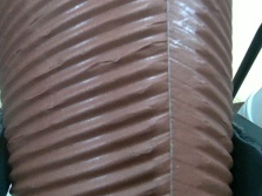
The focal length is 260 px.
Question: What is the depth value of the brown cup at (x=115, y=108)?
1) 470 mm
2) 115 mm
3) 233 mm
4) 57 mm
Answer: 4)

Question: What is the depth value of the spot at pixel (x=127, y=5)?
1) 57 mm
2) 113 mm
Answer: 1)

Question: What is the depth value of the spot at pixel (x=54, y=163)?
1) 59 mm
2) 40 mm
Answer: 1)

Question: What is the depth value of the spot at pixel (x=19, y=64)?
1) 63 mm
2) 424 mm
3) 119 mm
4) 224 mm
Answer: 1)

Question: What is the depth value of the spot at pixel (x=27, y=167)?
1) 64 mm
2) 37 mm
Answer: 1)

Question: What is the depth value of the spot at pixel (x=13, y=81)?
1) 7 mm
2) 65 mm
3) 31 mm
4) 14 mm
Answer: 2)

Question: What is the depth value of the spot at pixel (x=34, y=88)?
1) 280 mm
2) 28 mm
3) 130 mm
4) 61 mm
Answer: 4)

